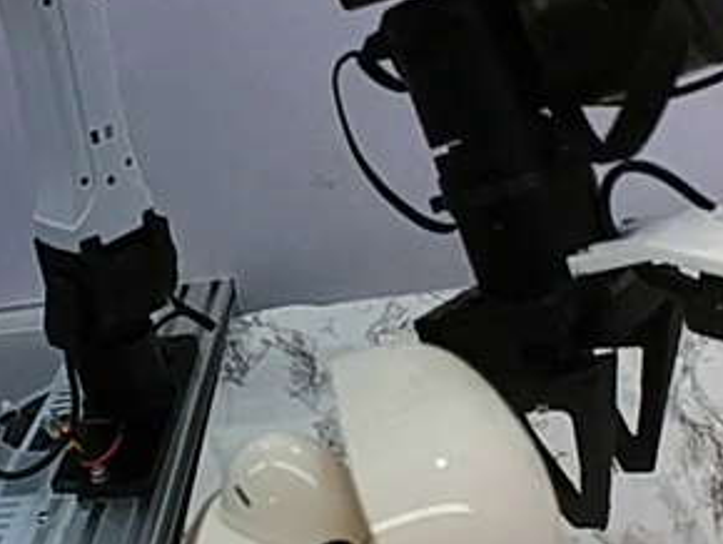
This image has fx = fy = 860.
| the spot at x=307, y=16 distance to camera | 0.701 m |
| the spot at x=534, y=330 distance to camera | 0.285 m |
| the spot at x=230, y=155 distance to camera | 0.753 m |
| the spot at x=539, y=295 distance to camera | 0.289 m |
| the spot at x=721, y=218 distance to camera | 0.287 m |
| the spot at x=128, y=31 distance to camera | 0.701 m |
